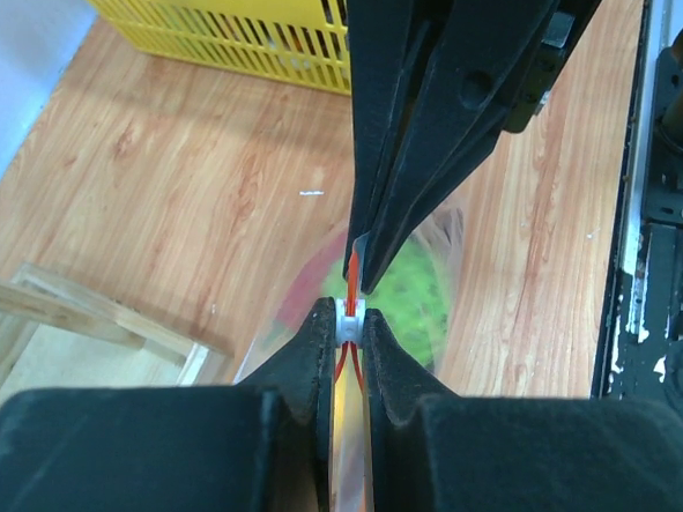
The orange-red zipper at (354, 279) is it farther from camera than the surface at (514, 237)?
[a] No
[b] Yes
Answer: a
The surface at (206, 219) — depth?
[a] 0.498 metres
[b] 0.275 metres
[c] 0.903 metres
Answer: a
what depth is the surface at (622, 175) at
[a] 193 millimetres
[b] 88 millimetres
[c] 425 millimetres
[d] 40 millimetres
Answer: c
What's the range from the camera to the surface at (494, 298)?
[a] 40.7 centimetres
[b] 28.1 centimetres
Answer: a
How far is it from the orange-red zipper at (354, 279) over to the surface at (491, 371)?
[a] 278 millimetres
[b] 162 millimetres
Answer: a
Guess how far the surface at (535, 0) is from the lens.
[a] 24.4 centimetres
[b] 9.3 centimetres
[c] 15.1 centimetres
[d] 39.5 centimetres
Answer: b
